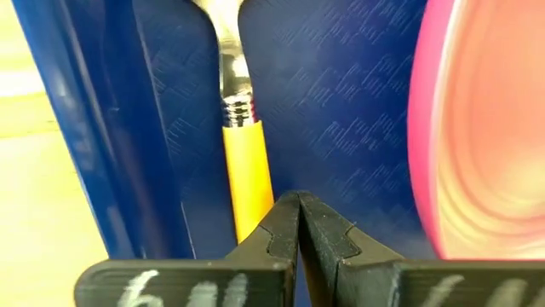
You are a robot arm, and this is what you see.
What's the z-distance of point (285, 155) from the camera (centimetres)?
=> 11.1
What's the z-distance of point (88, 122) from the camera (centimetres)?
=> 7.3
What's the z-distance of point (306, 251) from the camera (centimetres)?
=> 9.0
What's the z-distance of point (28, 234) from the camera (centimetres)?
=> 9.6
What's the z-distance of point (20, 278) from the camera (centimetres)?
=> 10.0
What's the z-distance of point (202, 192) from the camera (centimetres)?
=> 10.5
